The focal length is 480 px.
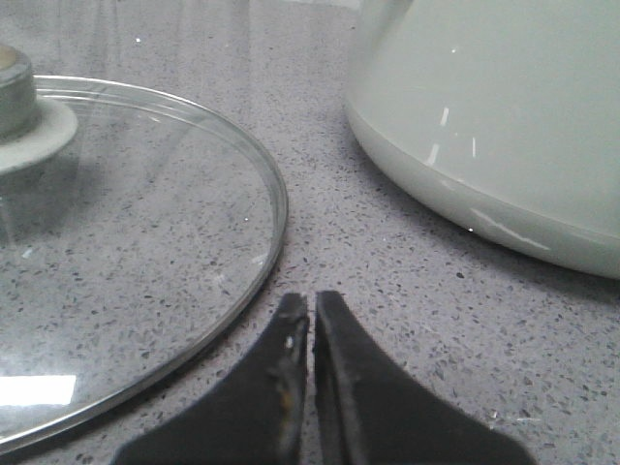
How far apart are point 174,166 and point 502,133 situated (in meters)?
0.160

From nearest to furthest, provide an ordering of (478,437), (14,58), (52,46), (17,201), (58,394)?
(478,437), (58,394), (14,58), (17,201), (52,46)

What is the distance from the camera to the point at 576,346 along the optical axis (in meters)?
0.182

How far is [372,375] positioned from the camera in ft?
0.251

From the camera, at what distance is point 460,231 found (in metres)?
0.234

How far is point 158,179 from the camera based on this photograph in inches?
9.40

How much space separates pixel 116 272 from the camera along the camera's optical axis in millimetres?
184

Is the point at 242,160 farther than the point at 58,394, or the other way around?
the point at 242,160

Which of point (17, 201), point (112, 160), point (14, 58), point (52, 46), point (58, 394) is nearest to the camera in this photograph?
point (58, 394)

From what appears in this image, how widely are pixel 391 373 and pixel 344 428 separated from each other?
0.047 feet

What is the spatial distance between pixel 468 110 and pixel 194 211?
0.126 metres

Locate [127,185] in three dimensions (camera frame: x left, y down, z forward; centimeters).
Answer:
(8.9, -1.3, 23.2)

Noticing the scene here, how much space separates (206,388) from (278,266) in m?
0.061

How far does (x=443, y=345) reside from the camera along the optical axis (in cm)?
17.4

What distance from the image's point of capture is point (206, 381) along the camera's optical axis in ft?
0.497

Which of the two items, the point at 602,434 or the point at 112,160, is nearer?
the point at 602,434

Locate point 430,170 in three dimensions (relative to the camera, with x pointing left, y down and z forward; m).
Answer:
(-0.050, -0.018, 0.199)

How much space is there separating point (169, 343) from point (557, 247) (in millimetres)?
149

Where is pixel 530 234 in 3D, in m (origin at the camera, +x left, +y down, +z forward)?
(-0.086, 0.009, 0.188)

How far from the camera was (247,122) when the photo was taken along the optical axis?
305 millimetres

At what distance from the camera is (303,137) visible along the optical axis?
0.297 m

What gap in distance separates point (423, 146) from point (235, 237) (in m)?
0.089

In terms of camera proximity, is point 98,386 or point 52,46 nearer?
point 98,386
